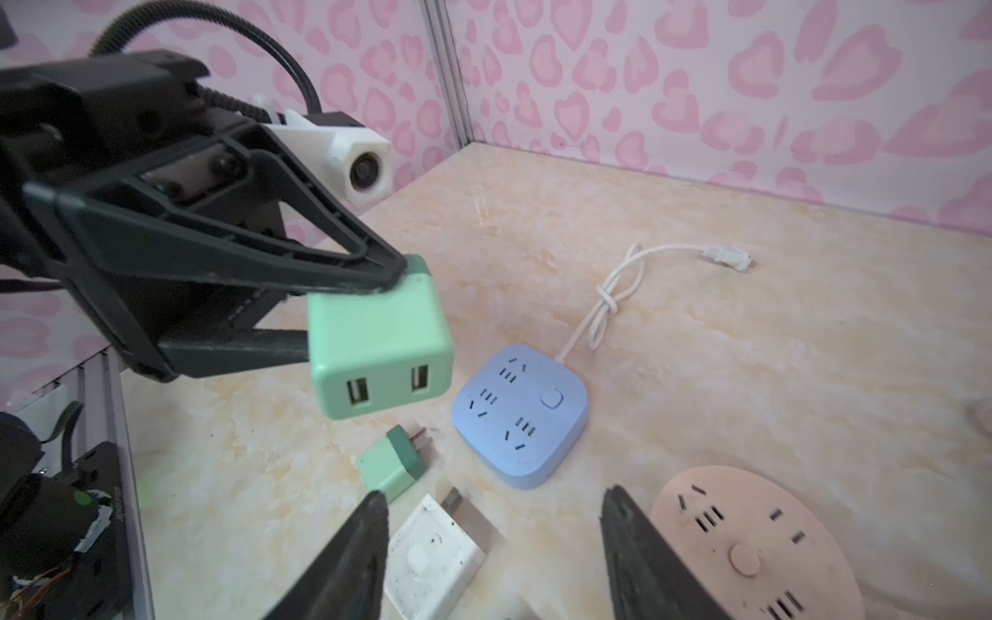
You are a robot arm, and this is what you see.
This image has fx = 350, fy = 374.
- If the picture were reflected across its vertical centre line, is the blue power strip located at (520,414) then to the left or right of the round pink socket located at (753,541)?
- right
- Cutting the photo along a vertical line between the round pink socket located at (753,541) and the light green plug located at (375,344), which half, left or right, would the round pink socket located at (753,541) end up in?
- right
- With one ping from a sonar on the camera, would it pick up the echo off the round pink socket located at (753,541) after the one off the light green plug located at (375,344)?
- yes
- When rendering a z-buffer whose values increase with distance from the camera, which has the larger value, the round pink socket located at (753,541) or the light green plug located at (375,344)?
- the round pink socket
